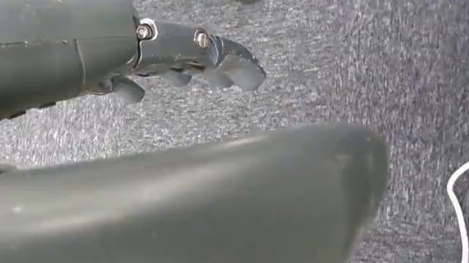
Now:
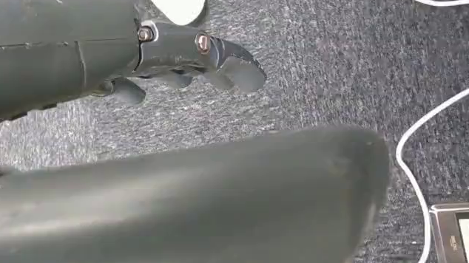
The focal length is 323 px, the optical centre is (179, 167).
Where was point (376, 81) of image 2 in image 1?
[443, 98]
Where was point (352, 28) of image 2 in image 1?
[430, 34]
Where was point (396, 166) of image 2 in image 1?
[444, 195]
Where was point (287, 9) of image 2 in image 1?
[359, 0]
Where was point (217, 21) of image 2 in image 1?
out of view
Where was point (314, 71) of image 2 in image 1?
[375, 75]
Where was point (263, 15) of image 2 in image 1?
[331, 2]
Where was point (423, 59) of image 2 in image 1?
out of view
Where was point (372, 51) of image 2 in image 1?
[447, 64]
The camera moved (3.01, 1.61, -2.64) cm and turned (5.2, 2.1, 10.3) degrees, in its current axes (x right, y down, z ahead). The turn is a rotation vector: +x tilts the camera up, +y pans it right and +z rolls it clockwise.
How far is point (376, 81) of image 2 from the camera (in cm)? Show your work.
Match in image 1: (443, 98)
Lens distortion: small
Without the rotation = (443, 98) rotated by (-5.2, -2.1, -10.3) degrees = (406, 87)
Shift in x = 406 − 376 = 30 px
Pixels from centre = 406 − 179 = 227 px
Depth = (focal length × move right − pixels from centre × move ahead) / shift = (323 × 3.01 − 227 × (-2.64)) / 30 = (972.23 − (-599.28)) / 30 = 1571.51 / 30 = 52.4 cm
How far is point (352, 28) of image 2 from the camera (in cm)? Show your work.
Match in image 1: (430, 34)
Lens distortion: small
Without the rotation = (430, 34) rotated by (-5.2, -2.1, -10.3) degrees = (380, 31)
Shift in x = 380 − 352 = 28 px
Pixels from centre = 380 − 179 = 201 px
Depth = (focal length × move right − pixels from centre × move ahead) / shift = (323 × 3.01 − 201 × (-2.64)) / 28 = (972.23 − (-530.64)) / 28 = 1502.87 / 28 = 53.7 cm
